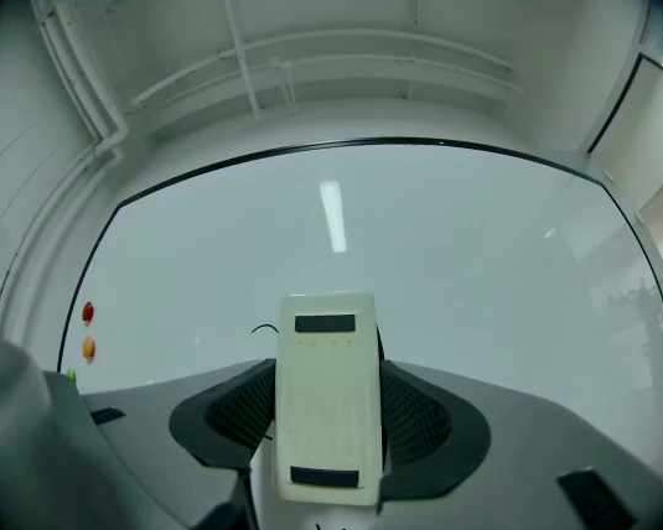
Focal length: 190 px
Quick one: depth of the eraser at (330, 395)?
Measured from the camera, the eraser at (330, 395) is 78 mm away.
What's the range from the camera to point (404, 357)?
The camera sees point (404, 357) at a depth of 109 mm.
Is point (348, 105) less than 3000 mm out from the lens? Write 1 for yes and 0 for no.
1
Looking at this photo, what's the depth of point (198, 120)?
Measured from the camera, point (198, 120) is 1381 mm away.
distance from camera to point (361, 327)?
Point (361, 327) sits 92 mm from the camera.
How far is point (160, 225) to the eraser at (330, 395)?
The segment joining point (160, 225) and the eraser at (330, 395) has a length of 293 mm.
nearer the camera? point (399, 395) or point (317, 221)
Depth-wise, of point (399, 395) and point (317, 221), the nearer is point (399, 395).
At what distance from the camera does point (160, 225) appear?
By my estimate, point (160, 225) is 204 mm from the camera.
